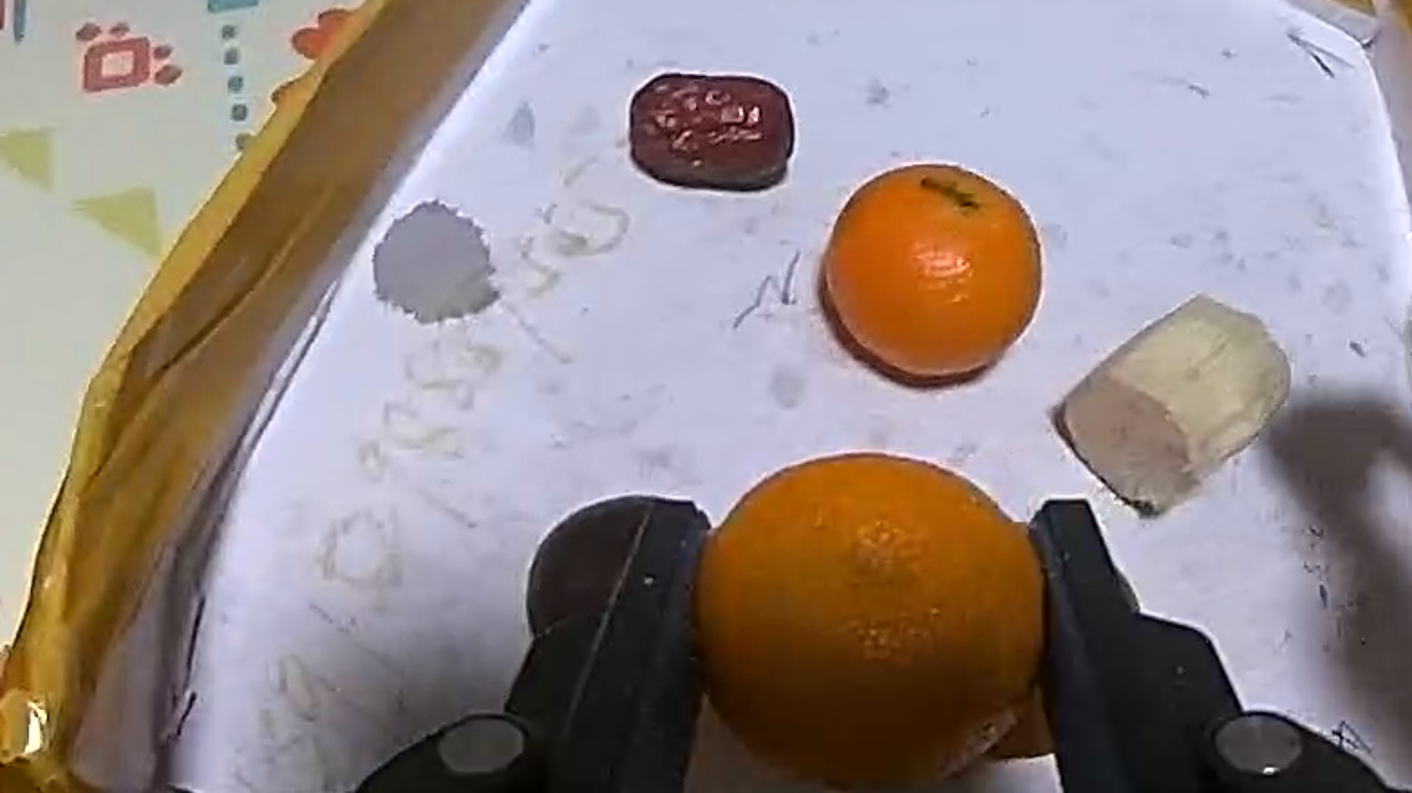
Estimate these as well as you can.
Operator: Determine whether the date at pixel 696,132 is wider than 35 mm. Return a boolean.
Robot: False
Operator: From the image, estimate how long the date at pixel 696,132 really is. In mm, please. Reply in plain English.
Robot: In real life, the date at pixel 696,132 is about 30 mm long.
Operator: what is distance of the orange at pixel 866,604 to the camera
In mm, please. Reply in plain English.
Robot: The camera sees the orange at pixel 866,604 at a depth of 101 mm.
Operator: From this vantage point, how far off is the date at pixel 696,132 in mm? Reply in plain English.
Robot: Measured from the camera, the date at pixel 696,132 is 199 mm away.
